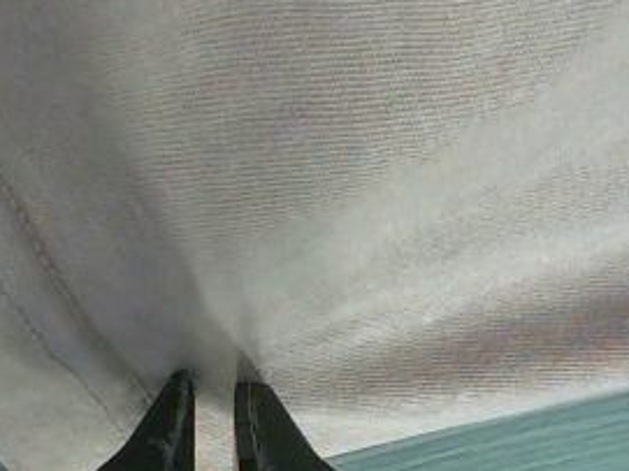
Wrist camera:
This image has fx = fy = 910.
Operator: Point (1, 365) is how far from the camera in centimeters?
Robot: 14.0
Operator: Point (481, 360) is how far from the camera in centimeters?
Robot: 15.4
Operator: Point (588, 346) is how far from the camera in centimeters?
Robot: 15.4
